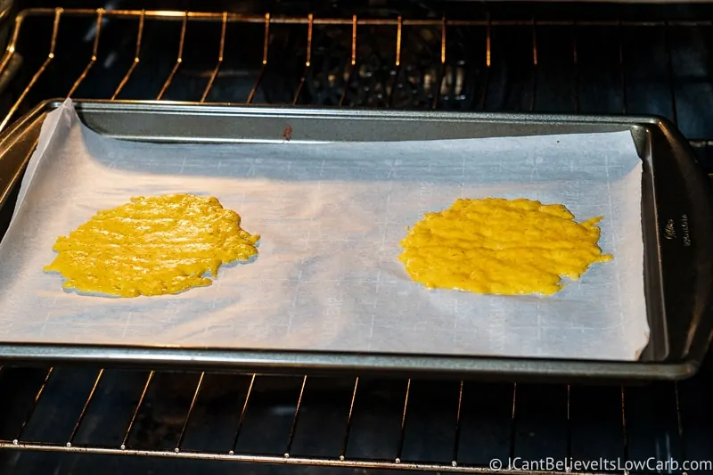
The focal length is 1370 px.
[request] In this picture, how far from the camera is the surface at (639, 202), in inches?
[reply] around 31.6 inches
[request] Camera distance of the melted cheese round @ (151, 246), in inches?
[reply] around 32.8 inches
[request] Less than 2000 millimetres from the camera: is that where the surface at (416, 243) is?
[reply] yes
